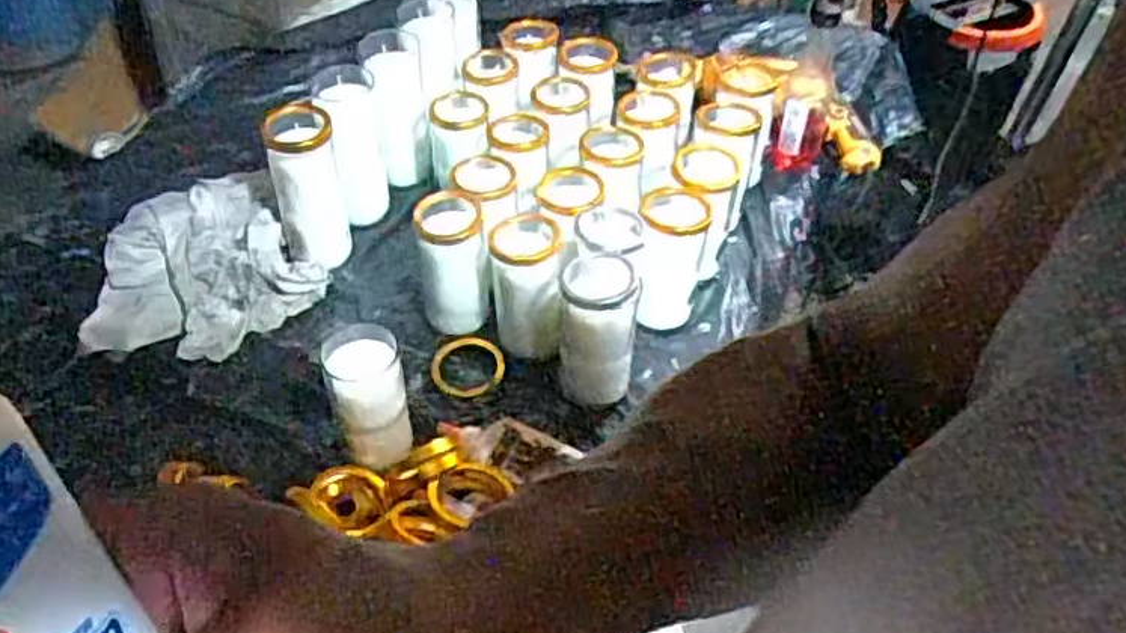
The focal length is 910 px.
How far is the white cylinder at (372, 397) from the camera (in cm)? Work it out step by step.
Opposite edges: (351, 324), (388, 468)
Real span: about 13.0 cm
Span in pixels = sqrt((388 - 351)^2 + (468 - 324)^2) = 149 px
Depth = focal length * real span / span in pixels = 910 * 13.0 / 149 = 79.4 cm
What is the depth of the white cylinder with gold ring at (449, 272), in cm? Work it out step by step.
Opposite edges: (441, 190), (461, 336)
Real span: about 14.7 cm
Span in pixels = sqrt((461 - 441)^2 + (336 - 190)^2) = 147 px
Depth = focal length * real span / span in pixels = 910 * 14.7 / 147 = 91.0 cm
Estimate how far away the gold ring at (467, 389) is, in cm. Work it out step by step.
Opposite edges: (428, 368), (506, 368)
Real span: about 7.7 cm
Span in pixels = 506 - 428 = 78 px
Depth = focal length * real span / span in pixels = 910 * 7.7 / 78 = 89.8 cm
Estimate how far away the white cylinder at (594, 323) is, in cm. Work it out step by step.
Opposite edges: (600, 254), (597, 409)
Real span: about 14.4 cm
Span in pixels = sqrt((600 - 597)^2 + (409 - 254)^2) = 155 px
Depth = focal length * real span / span in pixels = 910 * 14.4 / 155 = 84.5 cm
